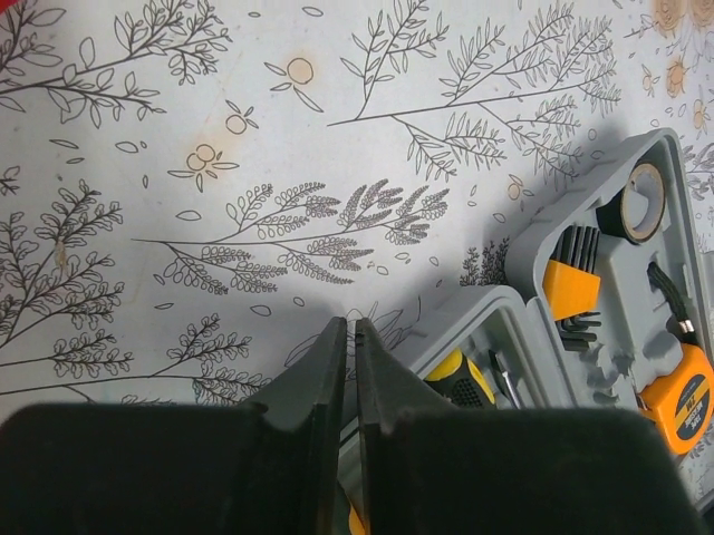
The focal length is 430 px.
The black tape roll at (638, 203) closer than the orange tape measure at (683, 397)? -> yep
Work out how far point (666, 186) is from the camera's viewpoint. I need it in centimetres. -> 22.3 cm
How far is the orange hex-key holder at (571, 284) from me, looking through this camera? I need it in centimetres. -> 19.7 cm
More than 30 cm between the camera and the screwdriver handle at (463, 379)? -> nope
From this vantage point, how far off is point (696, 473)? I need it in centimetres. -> 34.0 cm
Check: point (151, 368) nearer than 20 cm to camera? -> yep
